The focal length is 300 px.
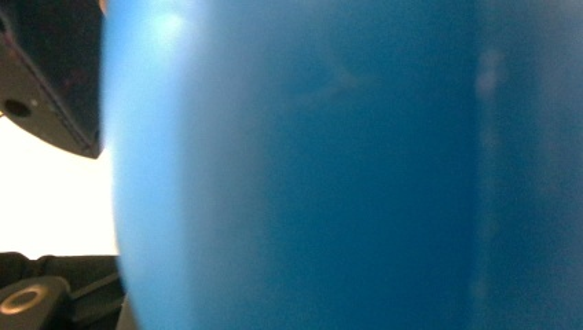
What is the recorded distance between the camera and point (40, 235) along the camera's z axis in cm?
67.3

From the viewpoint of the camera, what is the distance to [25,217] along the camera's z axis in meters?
0.689

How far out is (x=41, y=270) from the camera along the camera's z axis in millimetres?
413

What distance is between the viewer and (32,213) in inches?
27.29

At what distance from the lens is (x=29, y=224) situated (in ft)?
2.240
